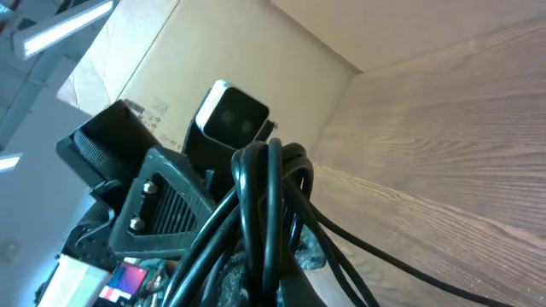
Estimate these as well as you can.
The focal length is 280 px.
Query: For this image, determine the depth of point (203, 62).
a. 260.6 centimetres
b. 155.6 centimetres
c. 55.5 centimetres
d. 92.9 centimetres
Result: d.
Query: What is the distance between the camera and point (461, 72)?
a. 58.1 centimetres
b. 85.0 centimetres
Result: a.
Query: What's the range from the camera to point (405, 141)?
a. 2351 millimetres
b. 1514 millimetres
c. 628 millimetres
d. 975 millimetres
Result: c.
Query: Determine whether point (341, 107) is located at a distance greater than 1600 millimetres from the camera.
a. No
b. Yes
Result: a.
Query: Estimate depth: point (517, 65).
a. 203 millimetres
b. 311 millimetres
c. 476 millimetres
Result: c.
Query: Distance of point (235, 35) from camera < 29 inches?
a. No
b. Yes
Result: a.
